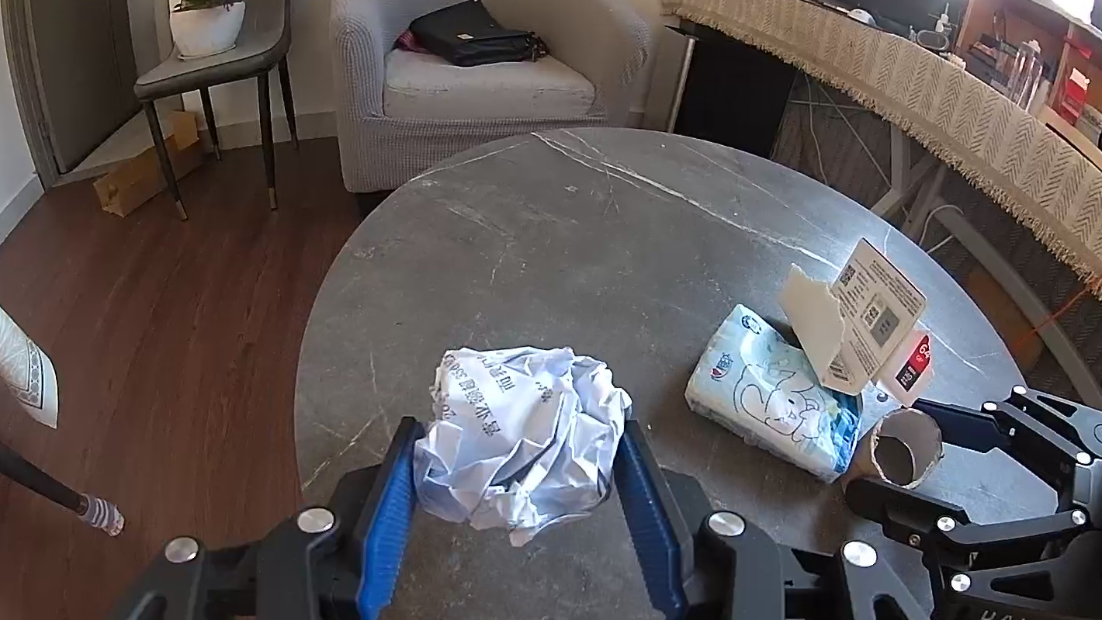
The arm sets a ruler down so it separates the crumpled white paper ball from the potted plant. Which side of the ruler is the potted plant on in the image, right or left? left
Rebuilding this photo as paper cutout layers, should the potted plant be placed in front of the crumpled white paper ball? no
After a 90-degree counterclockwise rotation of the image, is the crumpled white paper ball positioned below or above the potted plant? above
